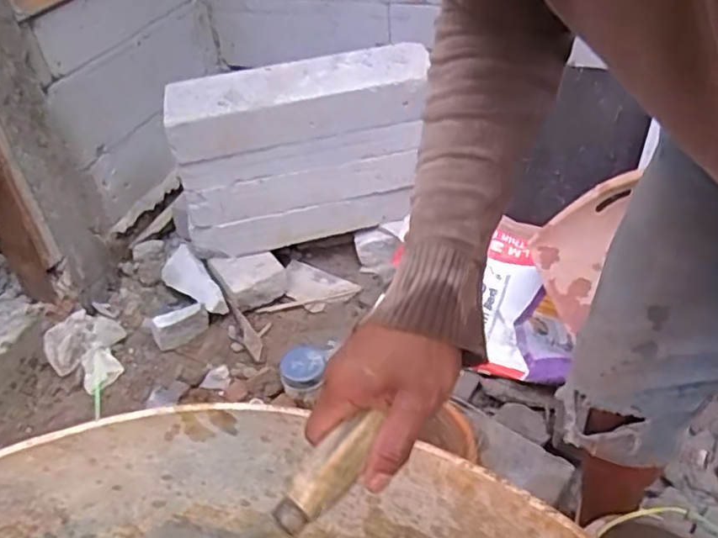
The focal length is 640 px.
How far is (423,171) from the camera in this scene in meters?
0.43

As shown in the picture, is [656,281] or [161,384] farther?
[161,384]

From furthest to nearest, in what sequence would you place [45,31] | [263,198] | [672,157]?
[263,198] → [45,31] → [672,157]

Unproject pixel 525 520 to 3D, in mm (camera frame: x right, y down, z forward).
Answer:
(151, 229, 578)

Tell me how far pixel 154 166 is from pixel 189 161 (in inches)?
12.90

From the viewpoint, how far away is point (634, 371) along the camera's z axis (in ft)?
2.16

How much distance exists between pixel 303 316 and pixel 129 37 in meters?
0.74

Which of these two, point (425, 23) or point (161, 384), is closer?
point (161, 384)

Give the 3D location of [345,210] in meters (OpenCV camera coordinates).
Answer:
(-0.031, -0.136, 1.481)

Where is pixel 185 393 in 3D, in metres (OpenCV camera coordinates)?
(-0.349, 0.251, 1.289)

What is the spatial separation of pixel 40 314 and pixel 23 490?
2.611 feet

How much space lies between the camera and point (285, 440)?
0.66m

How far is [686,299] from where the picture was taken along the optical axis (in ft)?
1.95

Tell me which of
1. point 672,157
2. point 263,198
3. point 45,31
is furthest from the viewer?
point 263,198

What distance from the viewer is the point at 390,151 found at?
1411 millimetres

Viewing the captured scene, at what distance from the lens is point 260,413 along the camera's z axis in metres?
0.63

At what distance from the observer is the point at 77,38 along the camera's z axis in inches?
50.78

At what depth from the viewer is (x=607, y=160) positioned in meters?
1.43

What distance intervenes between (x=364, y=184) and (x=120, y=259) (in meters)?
0.61

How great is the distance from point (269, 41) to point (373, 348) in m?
1.46

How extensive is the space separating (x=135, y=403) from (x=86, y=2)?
0.81 m

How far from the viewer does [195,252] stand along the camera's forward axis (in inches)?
58.58

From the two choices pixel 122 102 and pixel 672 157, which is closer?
pixel 672 157
